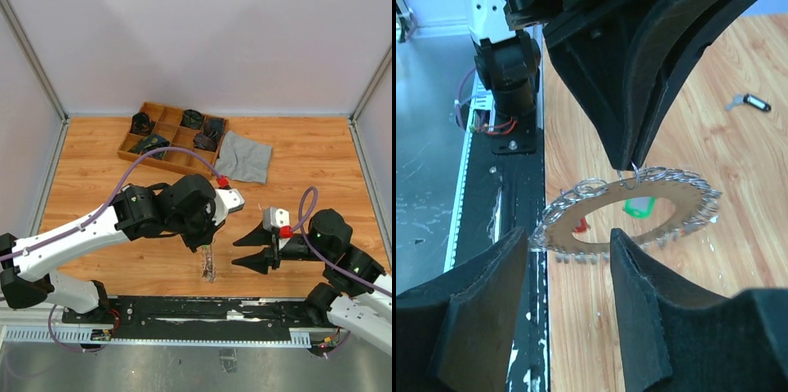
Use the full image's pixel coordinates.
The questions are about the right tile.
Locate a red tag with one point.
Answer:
(580, 224)

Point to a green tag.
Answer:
(637, 207)

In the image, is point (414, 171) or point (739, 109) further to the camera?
point (739, 109)

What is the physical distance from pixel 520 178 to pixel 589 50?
343mm

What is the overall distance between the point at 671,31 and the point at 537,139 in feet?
1.399

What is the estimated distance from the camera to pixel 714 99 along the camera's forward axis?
0.558 meters

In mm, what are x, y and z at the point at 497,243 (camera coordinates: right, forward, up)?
(-35, 118, -18)

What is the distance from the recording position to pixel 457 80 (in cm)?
59.5

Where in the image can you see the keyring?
(666, 224)

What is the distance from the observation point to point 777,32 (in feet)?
2.182

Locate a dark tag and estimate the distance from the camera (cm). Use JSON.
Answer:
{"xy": [749, 102], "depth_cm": 54.9}

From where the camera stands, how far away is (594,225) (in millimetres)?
430

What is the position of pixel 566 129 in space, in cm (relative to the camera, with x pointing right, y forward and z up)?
(-4.3, 52.4, 11.0)

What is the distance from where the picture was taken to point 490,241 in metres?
0.414

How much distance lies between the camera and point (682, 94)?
1.860 ft

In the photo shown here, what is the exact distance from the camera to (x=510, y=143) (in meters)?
0.498

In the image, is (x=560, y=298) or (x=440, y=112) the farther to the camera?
(x=440, y=112)

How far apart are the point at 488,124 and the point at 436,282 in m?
0.491

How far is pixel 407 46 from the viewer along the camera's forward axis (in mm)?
653

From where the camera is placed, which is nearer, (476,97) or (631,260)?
(631,260)

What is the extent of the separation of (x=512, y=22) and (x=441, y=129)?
0.444 m
